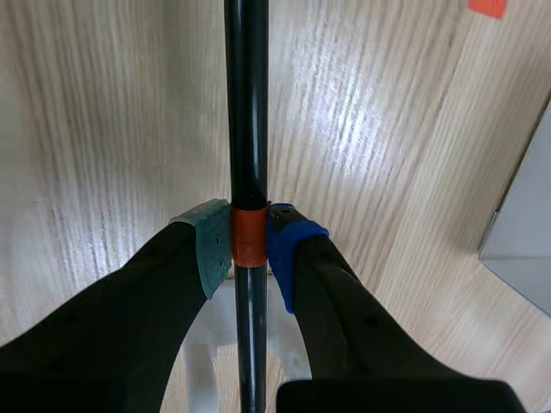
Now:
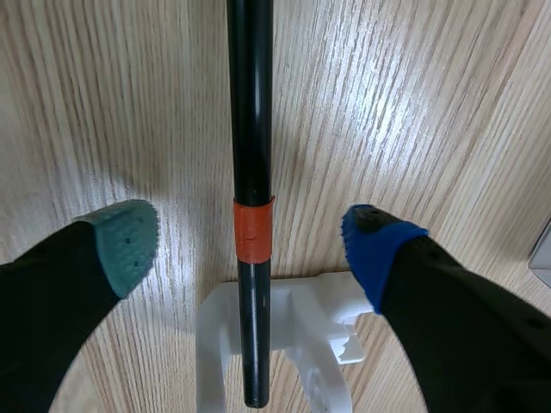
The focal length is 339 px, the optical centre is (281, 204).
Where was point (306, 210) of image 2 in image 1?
hidden
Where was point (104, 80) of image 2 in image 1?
[103, 100]
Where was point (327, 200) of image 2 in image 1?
[299, 203]
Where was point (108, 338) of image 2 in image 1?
hidden
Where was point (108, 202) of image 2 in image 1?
[103, 210]
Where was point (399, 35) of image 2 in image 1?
[353, 61]
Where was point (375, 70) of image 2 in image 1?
[335, 90]
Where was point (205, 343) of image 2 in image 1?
[193, 336]
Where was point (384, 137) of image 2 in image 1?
[345, 146]
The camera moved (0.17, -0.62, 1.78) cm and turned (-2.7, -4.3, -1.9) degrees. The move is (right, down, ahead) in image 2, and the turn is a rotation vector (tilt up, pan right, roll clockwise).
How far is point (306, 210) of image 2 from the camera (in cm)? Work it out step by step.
Same point in image 1: hidden, so can't triangulate
Depth ≈ 14.2 cm
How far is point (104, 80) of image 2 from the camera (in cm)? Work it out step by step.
Same point in image 1: (103, 100)
Lens distortion: small
With the camera's turn undone = (103, 100) rotated by (2.7, 4.3, 1.9) degrees = (135, 81)
Shift in x = 135 - 104 = 31 px
Pixels from centre = 135 - 281 = -146 px
Depth = (focal length · move right - pixels from centre · move ahead) / shift = (339 · 0.17 - (-146) · 1.78) / 31 = (57.63 - (-259.88)) / 31 = 317.51 / 31 = 10.2 cm
